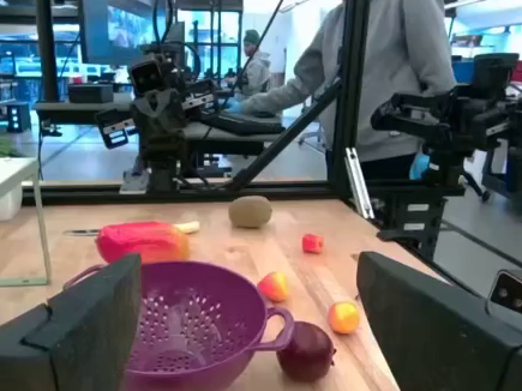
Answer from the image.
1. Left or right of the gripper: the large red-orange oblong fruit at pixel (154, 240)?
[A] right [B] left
B
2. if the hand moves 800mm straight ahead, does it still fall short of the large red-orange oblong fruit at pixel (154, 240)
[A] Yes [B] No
B
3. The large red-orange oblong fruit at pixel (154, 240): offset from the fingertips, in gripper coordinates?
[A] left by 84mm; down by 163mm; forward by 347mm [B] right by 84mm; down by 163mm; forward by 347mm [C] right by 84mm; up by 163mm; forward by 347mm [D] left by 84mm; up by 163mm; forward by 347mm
A
